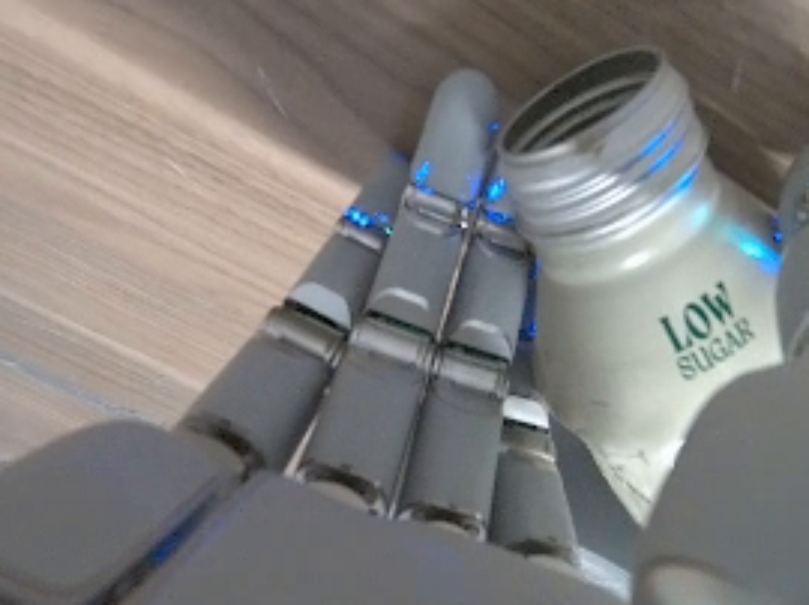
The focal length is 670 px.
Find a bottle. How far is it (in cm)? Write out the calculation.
Pixel: (654, 238)
Opposite edges: (533, 343), (757, 199)
Size in the image = √((757 - 533)² + (343 - 199)²) = 266 px
True size ≈ 4.4 cm
Distance from the camera = focal length × true size / size in the image = 670 × 4.4 / 266 = 11.1 cm
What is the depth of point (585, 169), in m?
0.10
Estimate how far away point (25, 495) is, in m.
0.06
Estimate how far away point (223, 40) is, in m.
0.14
